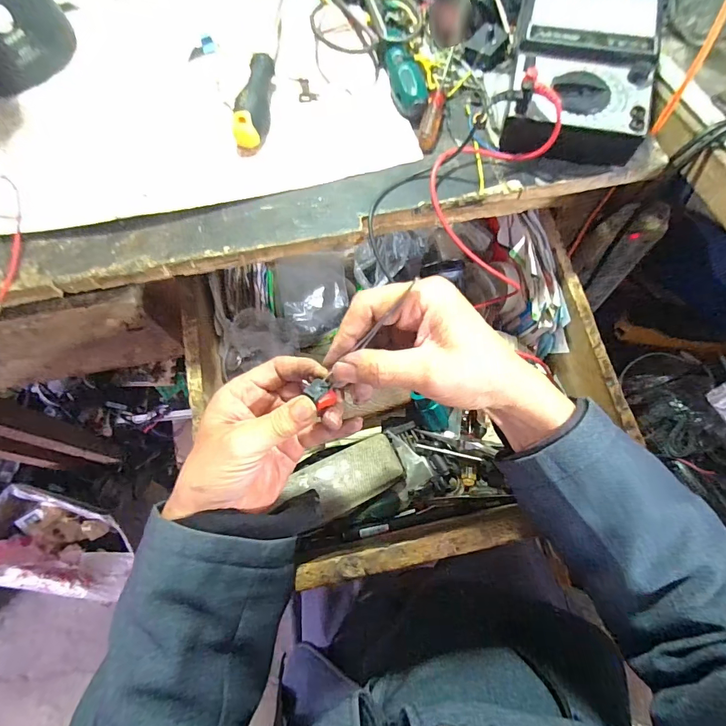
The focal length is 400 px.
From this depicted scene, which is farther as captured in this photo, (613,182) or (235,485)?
(613,182)

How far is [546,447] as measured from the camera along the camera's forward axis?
0.261 metres

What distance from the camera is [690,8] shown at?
36.4 cm

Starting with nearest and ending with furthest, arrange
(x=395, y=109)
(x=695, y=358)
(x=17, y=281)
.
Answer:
1. (x=17, y=281)
2. (x=395, y=109)
3. (x=695, y=358)

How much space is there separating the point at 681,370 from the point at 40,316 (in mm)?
822

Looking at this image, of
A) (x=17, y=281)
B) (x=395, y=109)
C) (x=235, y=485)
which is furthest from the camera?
(x=395, y=109)

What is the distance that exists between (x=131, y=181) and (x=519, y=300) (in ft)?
1.278

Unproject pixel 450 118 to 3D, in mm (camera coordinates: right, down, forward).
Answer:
(81, -226, 368)

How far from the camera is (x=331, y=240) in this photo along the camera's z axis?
325 mm

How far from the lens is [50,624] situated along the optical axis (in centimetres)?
91.7

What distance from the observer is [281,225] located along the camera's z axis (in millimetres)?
326

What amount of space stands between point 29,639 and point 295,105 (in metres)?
1.226

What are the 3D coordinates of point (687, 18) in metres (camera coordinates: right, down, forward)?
(0.304, -0.323, 0.368)

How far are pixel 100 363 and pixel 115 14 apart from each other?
388 millimetres

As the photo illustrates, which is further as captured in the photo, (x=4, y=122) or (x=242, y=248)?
(x=4, y=122)

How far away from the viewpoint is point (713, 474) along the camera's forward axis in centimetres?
53.5

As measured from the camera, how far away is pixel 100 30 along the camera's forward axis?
0.436 meters

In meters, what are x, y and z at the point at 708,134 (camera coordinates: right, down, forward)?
(0.296, -0.196, 0.336)

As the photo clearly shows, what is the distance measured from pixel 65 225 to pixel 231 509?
0.266 m

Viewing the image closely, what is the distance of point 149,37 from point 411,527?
58.6cm

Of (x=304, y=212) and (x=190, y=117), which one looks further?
(x=190, y=117)

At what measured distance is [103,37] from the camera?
0.431 m

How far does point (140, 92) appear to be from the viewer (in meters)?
0.396
